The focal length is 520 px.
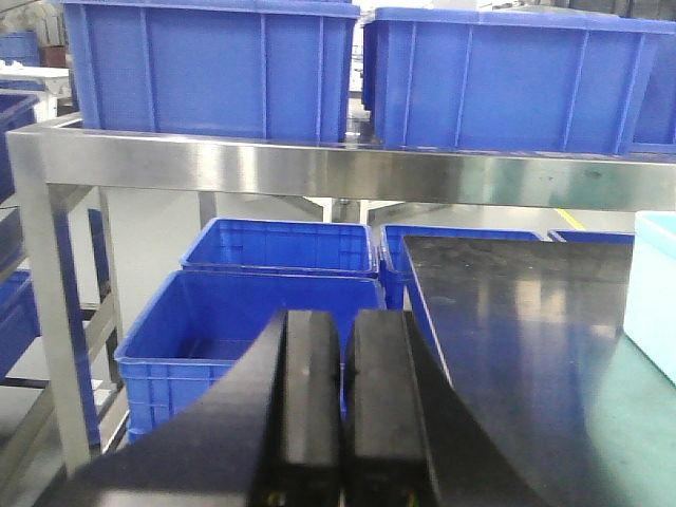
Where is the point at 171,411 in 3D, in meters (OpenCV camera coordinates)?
(-0.244, 0.287, 0.821)

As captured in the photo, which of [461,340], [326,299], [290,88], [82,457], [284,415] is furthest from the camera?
[326,299]

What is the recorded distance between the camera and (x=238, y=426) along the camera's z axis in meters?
0.075

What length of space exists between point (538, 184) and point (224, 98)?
37.9 cm

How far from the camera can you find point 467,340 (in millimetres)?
419

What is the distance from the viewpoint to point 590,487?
0.284 metres

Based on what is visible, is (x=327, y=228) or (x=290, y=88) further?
(x=327, y=228)

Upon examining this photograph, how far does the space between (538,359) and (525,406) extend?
60 millimetres

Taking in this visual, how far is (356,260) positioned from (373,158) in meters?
0.701

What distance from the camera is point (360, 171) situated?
1.982 feet

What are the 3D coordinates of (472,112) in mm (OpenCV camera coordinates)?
(178, -142, 636)

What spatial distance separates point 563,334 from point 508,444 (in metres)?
0.152

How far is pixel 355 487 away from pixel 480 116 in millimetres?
613

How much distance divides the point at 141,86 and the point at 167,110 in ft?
0.129

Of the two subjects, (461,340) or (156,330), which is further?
(156,330)

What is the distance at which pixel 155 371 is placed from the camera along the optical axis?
0.785 m

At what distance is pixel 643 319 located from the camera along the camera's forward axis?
0.397 metres

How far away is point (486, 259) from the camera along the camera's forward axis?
0.578 m

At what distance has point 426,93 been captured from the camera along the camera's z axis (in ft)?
2.054

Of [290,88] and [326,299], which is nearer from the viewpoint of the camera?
[290,88]

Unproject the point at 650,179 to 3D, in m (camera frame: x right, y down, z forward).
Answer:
(0.372, -0.057, 0.603)

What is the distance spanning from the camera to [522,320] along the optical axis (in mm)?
451

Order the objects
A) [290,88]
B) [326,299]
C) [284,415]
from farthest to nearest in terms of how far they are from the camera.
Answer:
1. [326,299]
2. [290,88]
3. [284,415]
